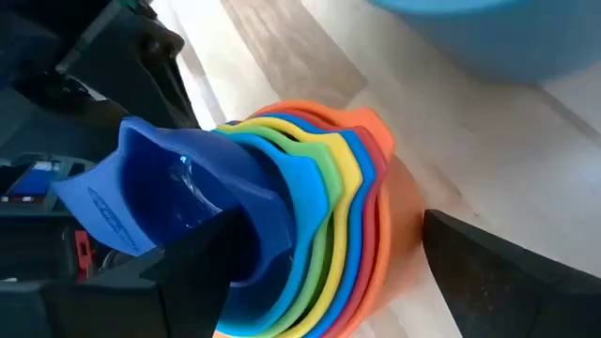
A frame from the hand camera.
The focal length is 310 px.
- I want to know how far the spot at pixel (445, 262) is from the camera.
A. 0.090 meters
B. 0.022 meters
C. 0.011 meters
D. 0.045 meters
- A.
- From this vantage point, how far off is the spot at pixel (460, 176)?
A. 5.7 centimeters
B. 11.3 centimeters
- B.
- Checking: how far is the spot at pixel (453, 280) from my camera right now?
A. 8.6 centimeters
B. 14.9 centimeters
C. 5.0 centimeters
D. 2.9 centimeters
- A.
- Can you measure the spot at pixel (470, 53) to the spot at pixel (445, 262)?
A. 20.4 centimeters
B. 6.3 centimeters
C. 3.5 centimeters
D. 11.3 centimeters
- B.
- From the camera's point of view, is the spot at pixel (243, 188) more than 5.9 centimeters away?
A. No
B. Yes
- B.
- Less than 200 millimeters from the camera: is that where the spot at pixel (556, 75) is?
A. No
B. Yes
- B.
